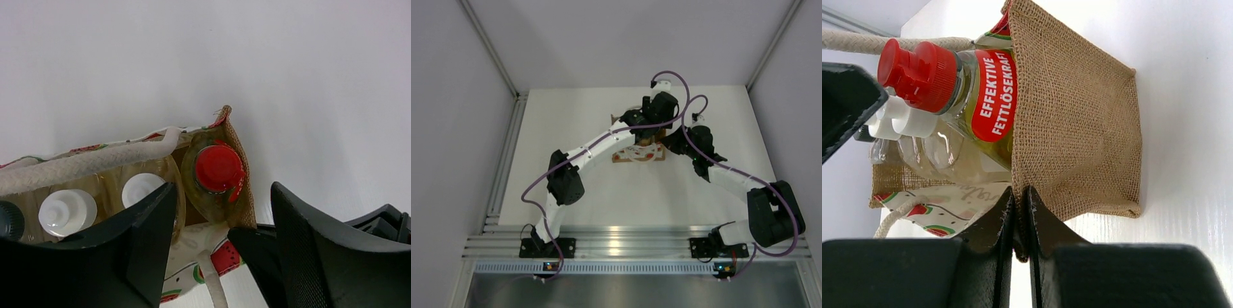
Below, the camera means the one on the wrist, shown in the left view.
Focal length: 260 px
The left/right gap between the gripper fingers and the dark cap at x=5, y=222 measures 14.0 cm left.
